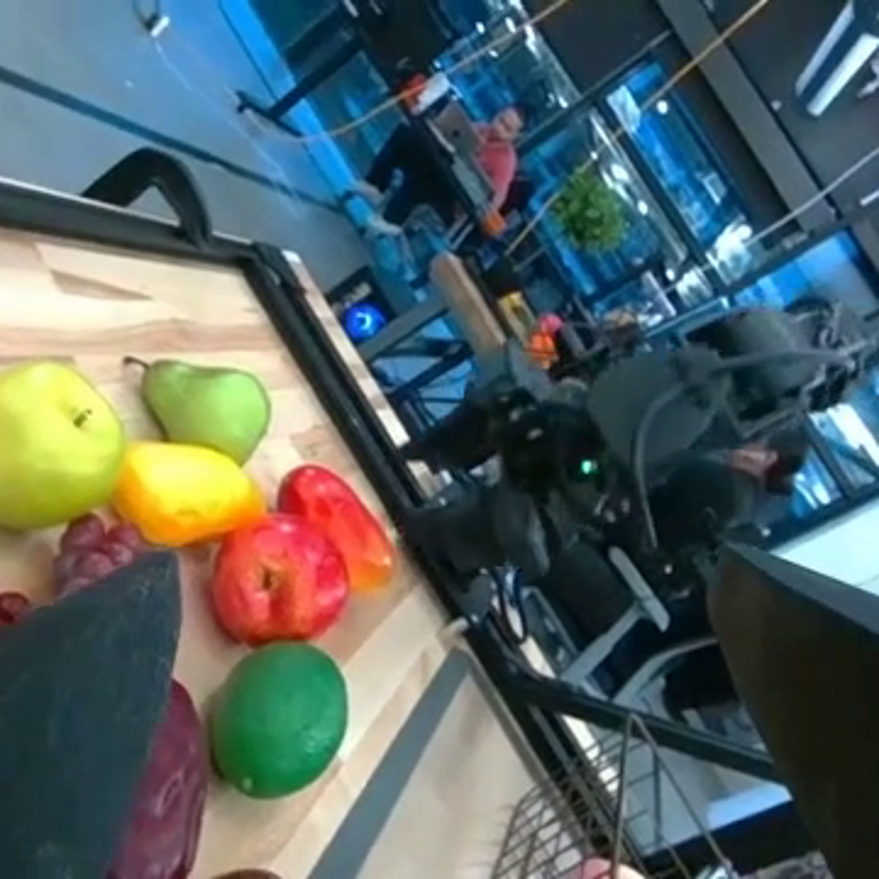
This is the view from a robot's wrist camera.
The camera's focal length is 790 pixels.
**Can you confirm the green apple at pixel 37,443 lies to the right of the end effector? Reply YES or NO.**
NO.

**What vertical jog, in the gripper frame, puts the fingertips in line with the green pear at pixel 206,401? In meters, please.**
0.091 down

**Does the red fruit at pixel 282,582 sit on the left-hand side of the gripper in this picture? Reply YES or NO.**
YES.

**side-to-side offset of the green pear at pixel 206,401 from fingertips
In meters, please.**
0.120 to the left

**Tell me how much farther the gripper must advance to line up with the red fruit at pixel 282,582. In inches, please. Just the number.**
12.0

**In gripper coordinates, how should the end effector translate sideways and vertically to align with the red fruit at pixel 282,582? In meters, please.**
0.064 to the left, then 0.172 down

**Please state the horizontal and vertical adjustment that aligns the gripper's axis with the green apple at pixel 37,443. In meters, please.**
0.160 to the left, then 0.062 down

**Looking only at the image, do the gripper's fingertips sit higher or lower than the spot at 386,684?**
Higher.

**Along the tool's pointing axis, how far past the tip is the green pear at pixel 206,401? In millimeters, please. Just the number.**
394

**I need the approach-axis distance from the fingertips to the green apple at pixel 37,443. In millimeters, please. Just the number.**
233

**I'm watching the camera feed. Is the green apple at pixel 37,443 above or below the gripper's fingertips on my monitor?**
Above.

